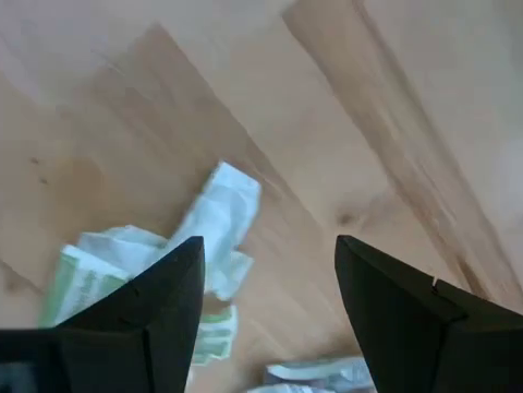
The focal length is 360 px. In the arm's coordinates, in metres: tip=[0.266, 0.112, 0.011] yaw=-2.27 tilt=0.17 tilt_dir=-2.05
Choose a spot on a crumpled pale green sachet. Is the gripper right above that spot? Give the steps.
Crumpled pale green sachet: at (220, 223)
Spot straight below the gripper: (265, 226)
Offset right in the picture ≈ -0.017 m
Offset up in the picture ≈ 0.004 m
Picture right, in the arm's axes = (cos(yaw), sin(yaw)) = (cos(-2.27), sin(-2.27)) = (-0.644, -0.765)
Picture up, in the arm's axes = (-sin(yaw), cos(yaw)) = (0.765, -0.644)
Move = offset right × picture right + offset up × picture up = -0.017 × (-0.644, -0.765) + 0.004 × (0.765, -0.644) = (0.014, 0.010) m
New position = tip + move = (0.266, 0.112) + (0.014, 0.010) = (0.280, 0.122) m
Length of the move = √(0.014² + 0.010²) = 0.017 m
Lined up (within 0.02 m)? 0.017 < 0.02, so yes
